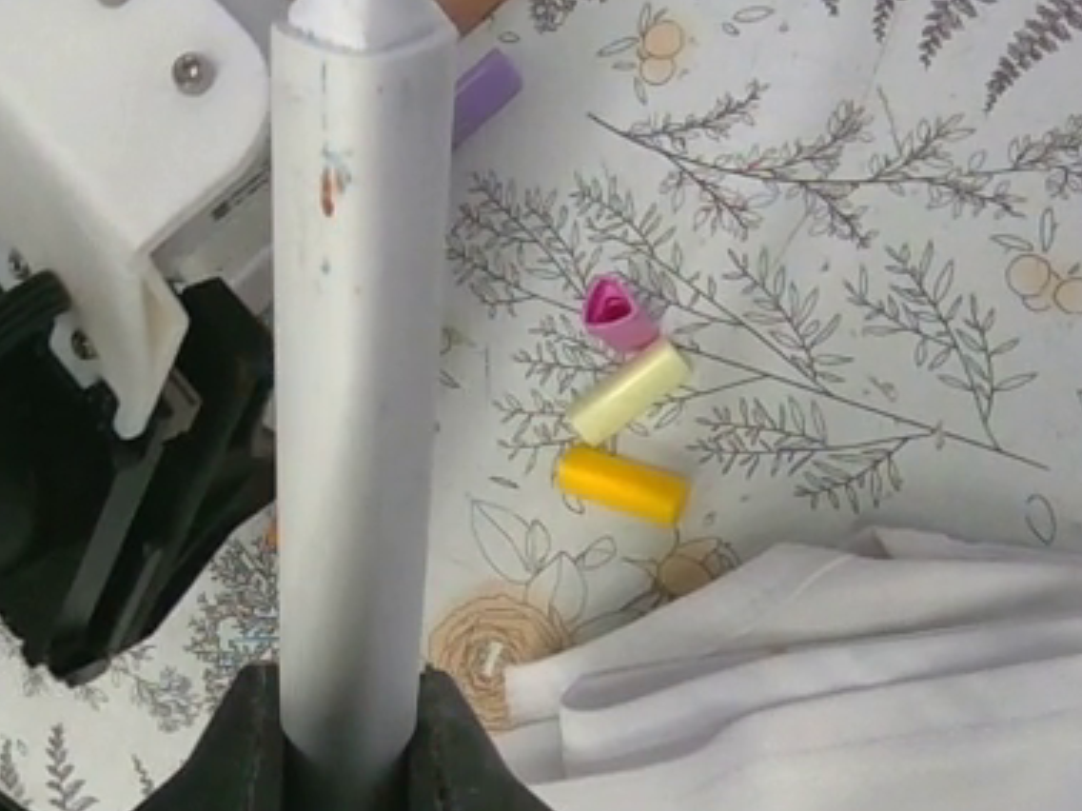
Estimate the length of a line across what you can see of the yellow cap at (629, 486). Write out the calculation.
Physical span ≈ 3.3 cm
Opposite edges: (556, 464), (687, 504)
Apparent span = √((687 − 556)² + (504 − 464)²) = 137 px
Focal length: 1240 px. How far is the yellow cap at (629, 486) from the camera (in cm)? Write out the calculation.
Depth = focal length × physical span / apparent span = 1240 × 3.3 / 137 = 29.9 cm
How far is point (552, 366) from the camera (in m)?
0.317
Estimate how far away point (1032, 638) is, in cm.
25.0
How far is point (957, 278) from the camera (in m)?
0.280
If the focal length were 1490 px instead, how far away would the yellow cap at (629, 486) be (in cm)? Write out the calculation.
Depth = focal length × physical span / apparent span = 1490 × 3.3 / 137 = 35.9 cm
